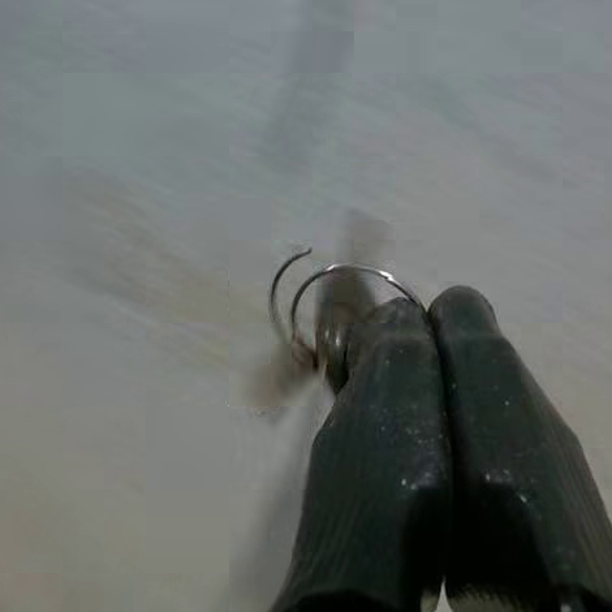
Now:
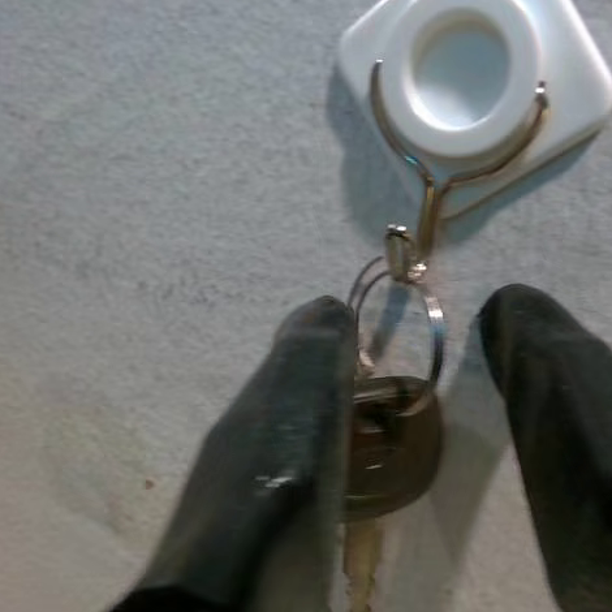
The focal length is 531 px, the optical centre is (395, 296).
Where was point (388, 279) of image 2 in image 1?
moved
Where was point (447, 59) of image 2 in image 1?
out of view
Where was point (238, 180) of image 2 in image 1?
out of view
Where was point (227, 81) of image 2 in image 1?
out of view
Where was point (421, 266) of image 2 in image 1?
moved
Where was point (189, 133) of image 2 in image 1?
out of view
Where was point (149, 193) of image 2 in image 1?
out of view
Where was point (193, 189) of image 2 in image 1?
out of view
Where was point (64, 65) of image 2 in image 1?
out of view
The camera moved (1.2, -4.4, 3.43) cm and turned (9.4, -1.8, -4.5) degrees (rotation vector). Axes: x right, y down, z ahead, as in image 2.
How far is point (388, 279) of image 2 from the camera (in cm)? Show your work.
Match in image 1: it moved, so can't triangulate
Depth by eye ≈ 11.7 cm
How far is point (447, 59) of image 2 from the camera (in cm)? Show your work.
Match in image 1: out of view, so can't triangulate
Depth by eye ≈ 9.9 cm
